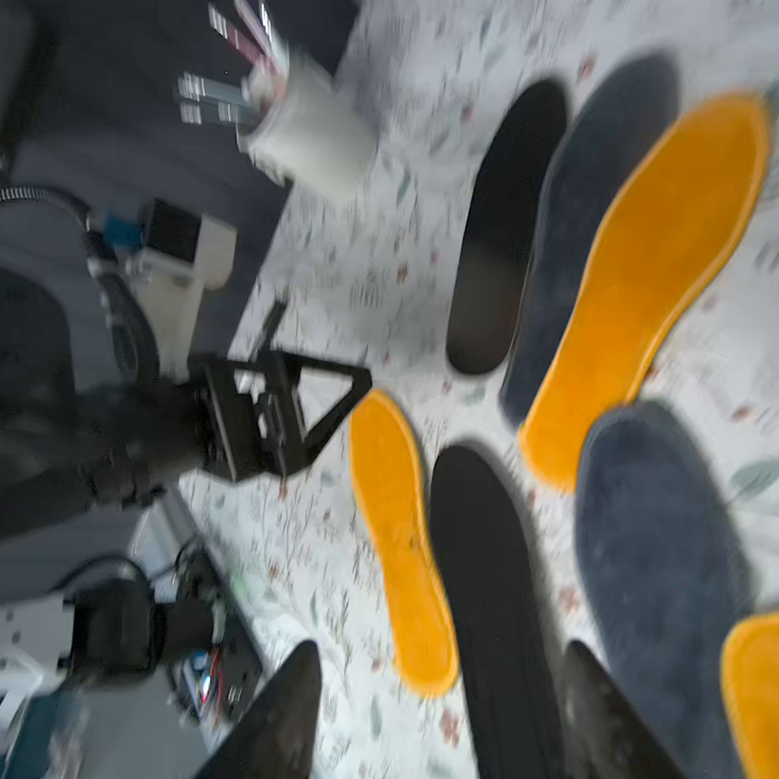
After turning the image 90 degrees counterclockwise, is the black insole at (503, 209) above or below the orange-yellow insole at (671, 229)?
below
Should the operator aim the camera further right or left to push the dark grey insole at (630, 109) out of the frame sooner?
left
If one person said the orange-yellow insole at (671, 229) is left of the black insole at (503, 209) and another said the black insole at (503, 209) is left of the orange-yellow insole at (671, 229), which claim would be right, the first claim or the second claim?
the second claim
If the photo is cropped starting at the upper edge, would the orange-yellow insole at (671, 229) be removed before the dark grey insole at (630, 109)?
no
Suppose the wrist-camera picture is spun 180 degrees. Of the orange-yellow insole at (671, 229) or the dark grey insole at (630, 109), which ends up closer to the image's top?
the orange-yellow insole
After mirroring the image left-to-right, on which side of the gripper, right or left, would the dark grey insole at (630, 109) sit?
left
